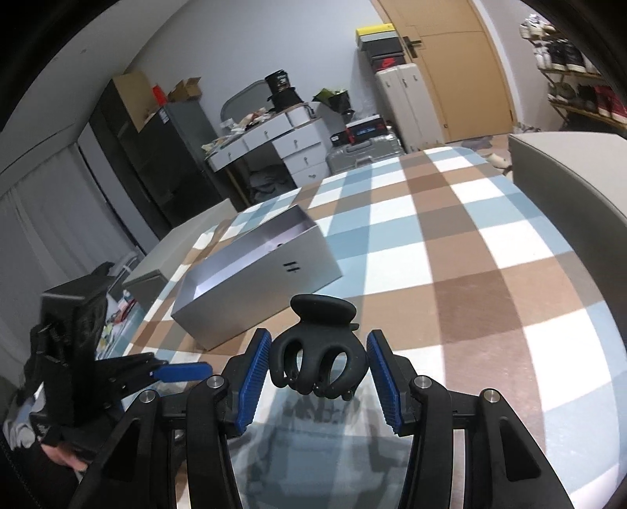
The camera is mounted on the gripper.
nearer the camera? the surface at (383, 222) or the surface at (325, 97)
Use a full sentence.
In this photo, of the surface at (383, 222) and the surface at (325, 97), the one closer to the camera is the surface at (383, 222).
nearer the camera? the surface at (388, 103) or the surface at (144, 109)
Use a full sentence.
In this photo, of the surface at (388, 103) and the surface at (144, 109), the one closer to the camera is the surface at (388, 103).
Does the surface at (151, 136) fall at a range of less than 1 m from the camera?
nope
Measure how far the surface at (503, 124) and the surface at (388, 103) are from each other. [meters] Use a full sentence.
The 3D distance between the surface at (503, 124) and the surface at (388, 103) comes to 1.23 m.
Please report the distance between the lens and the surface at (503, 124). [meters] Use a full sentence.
From the lens, the surface at (503, 124) is about 1.40 m away.
